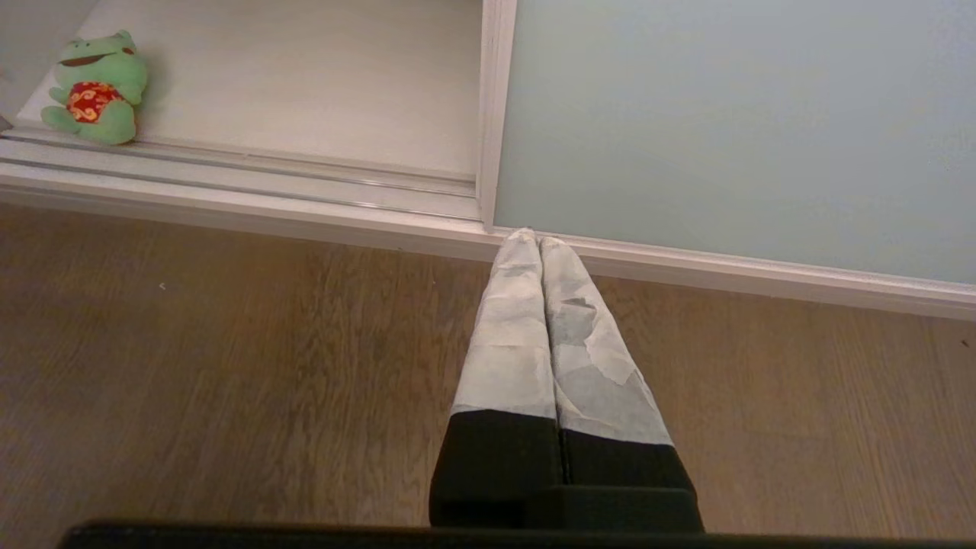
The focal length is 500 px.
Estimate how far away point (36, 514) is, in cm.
60.4
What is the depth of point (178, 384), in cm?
67.7
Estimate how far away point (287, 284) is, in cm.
74.8
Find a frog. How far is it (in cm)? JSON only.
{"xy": [100, 69], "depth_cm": 70.9}
